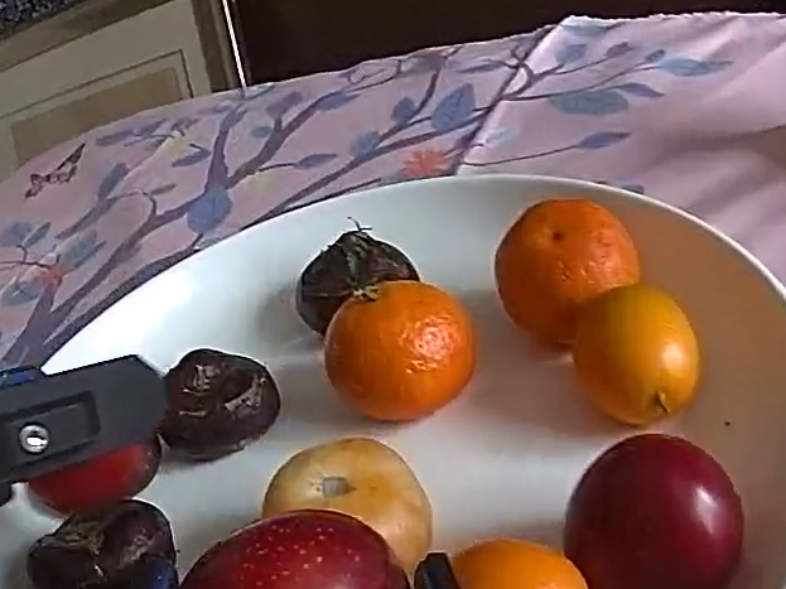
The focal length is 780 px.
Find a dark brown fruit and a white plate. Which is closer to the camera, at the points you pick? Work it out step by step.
Dark brown fruit: pixel (225, 404), depth: about 23.9 cm
White plate: pixel (497, 462), depth: about 21.3 cm
Depths: 21.3 < 23.9
Answer: white plate
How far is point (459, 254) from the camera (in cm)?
28.6
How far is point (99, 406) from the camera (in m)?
0.15
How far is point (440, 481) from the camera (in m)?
0.22
